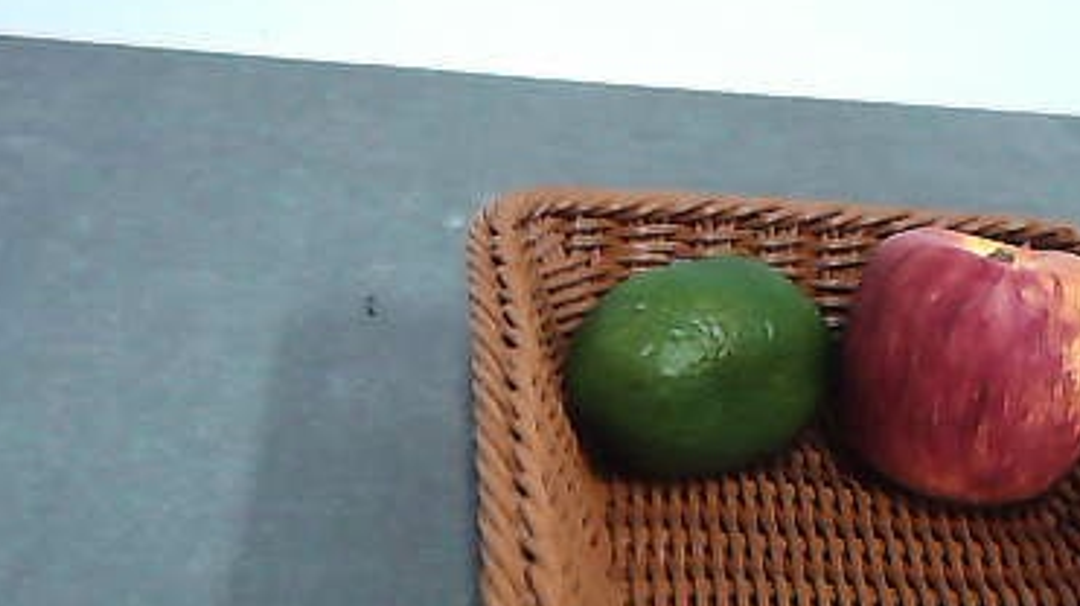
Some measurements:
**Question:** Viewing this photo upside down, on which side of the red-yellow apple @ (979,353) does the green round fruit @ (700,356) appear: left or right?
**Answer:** right

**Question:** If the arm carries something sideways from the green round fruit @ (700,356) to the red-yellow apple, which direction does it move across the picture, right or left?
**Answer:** right

